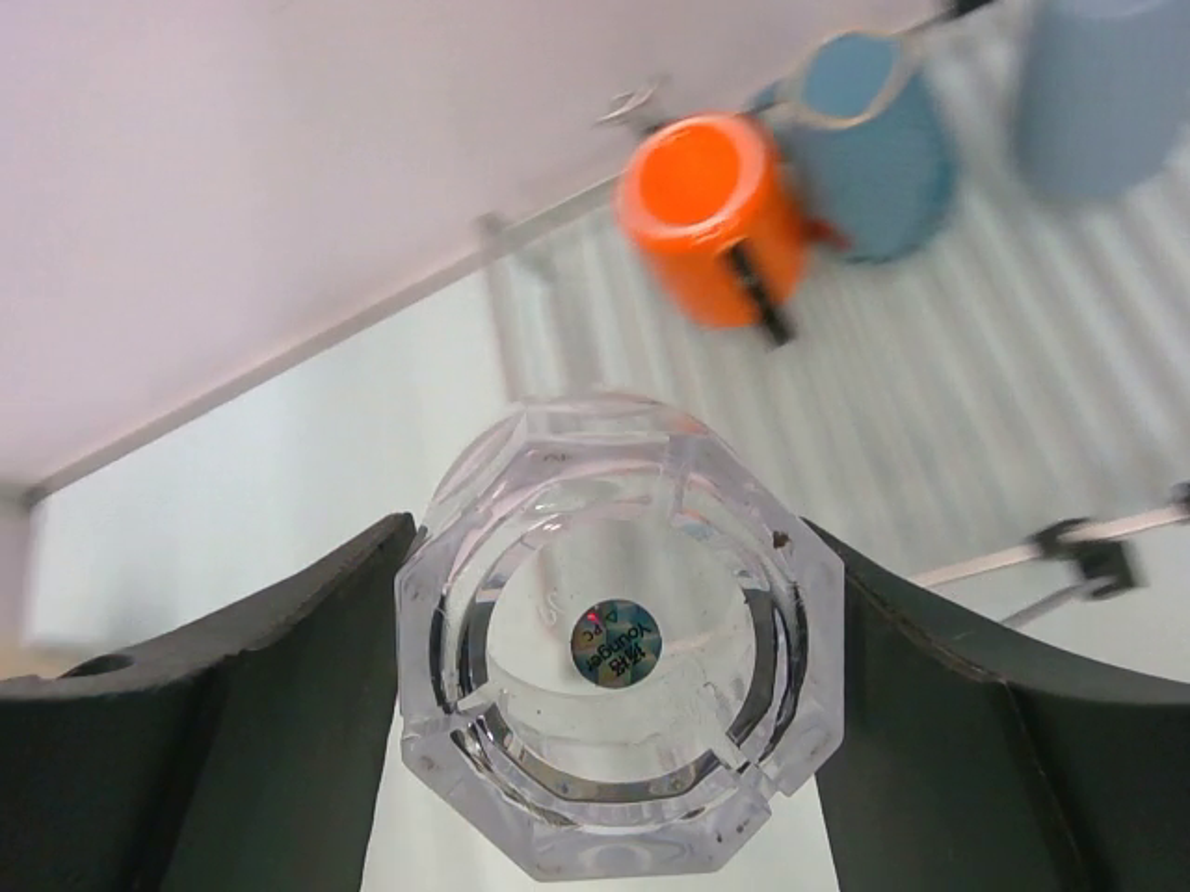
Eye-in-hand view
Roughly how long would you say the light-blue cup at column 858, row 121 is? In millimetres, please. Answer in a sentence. A ruler laid along the light-blue cup at column 858, row 121 would read about 107 mm.
